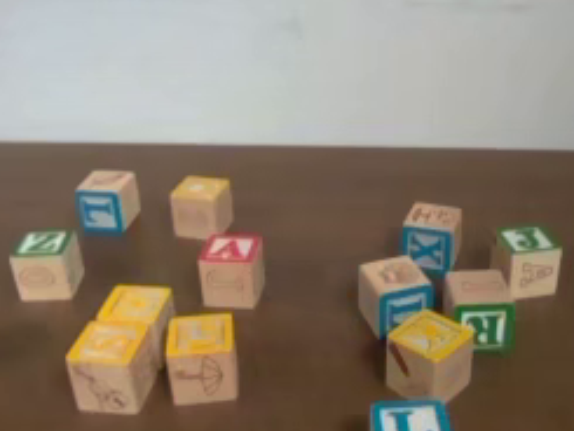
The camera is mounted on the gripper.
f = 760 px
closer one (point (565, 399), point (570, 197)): point (565, 399)
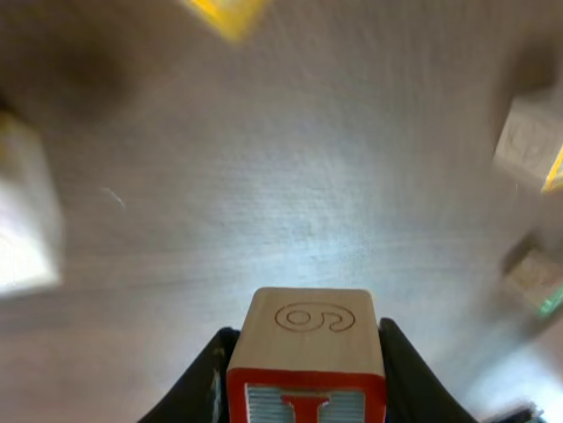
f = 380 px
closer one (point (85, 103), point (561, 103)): point (85, 103)
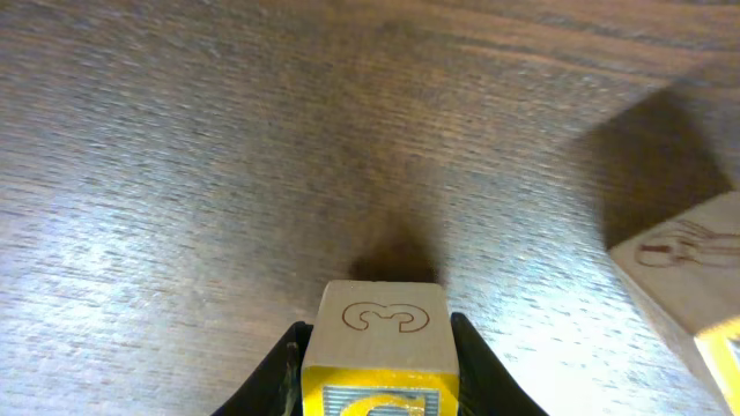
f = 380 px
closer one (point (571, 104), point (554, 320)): point (571, 104)
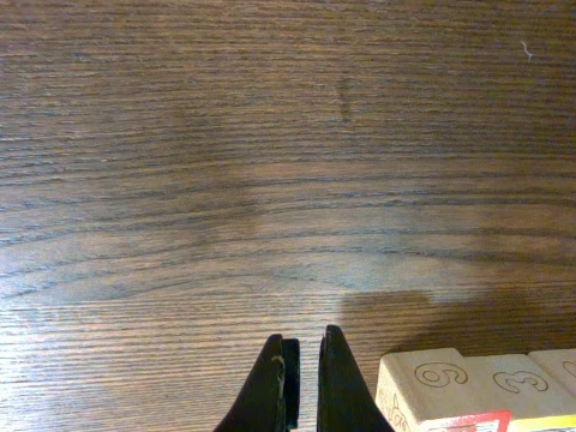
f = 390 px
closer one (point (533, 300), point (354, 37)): point (354, 37)
